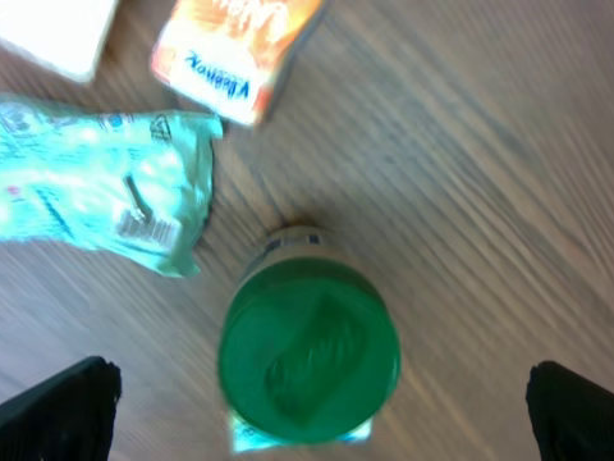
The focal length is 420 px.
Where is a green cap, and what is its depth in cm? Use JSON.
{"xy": [311, 350], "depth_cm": 14.3}
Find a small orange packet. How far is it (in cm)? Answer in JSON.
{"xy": [228, 42], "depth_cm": 17.0}
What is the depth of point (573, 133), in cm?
22.6
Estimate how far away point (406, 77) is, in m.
0.211
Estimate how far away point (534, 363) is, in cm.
25.4
